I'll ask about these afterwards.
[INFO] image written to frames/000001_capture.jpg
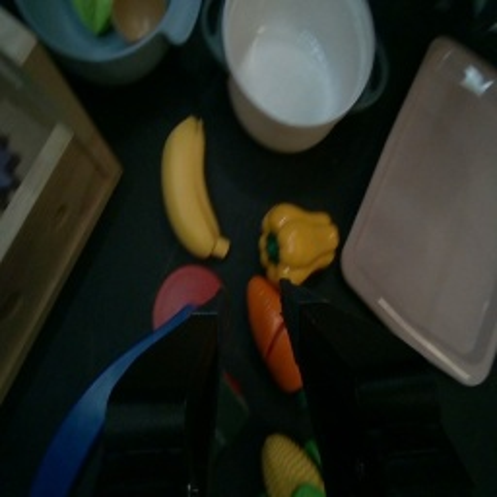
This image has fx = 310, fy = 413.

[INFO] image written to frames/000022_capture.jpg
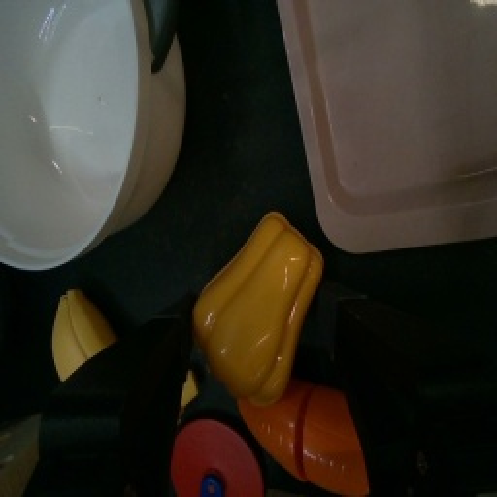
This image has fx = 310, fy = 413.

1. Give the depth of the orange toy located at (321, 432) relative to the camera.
14.3 centimeters
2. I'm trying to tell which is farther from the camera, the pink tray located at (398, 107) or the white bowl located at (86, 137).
the white bowl
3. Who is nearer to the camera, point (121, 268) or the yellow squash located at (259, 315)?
the yellow squash located at (259, 315)
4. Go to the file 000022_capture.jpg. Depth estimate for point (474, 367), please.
7.3 centimeters
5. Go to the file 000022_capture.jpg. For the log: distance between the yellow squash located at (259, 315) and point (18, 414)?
22.5 centimeters
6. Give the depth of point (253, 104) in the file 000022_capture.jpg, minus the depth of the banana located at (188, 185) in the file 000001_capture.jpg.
-8.8 centimeters
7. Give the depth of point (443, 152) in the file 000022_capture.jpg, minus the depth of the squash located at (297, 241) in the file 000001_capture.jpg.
-9.0 centimeters
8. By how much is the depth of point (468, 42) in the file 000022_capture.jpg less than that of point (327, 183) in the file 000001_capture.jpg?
15.2 centimeters
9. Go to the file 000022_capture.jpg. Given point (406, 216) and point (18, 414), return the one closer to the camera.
point (406, 216)
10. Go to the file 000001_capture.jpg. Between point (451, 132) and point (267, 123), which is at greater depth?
point (451, 132)
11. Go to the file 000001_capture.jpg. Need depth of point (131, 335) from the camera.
25.2 centimeters
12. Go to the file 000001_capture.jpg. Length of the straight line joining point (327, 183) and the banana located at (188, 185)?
12.6 centimeters
